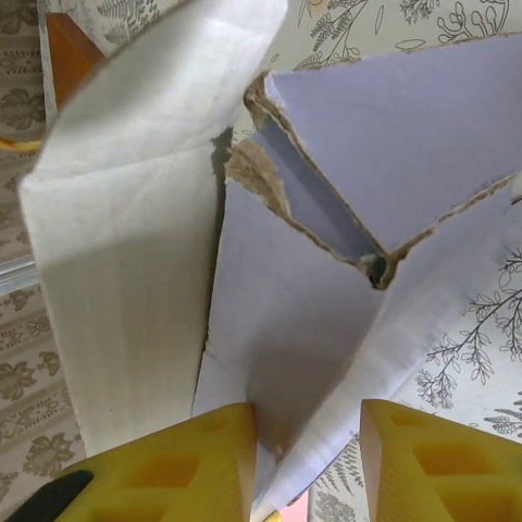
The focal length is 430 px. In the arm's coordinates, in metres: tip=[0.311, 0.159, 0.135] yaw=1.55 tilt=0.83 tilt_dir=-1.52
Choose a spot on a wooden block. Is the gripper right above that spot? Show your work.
Wooden block: pixel (75, 54)
Spot straight below the gripper: (309, 422)
Error right in the picture ≈ -0.392 m
Error up in the picture ≈ 0.065 m
Picture right, in the arm's axes = (cos(yaw), sin(yaw)) = (cos(1.55), sin(1.55)) = (0.021, 1.000)
Picture up, in the arm's axes = (-sin(yaw), cos(yaw)) = (-1.000, 0.021)
Move = error right × picture right + error up × picture up = -0.392 × (0.021, 1.000) + 0.065 × (-1.000, 0.021) = (-0.073, -0.391) m
New position = tip + move = (0.311, 0.159) + (-0.073, -0.391) = (0.238, -0.232) m
Length of the move = √((-0.073)² + (-0.391)²) = 0.398 m
Lined up (within 0.02 m)? 0.398 ≥ 0.02, so no
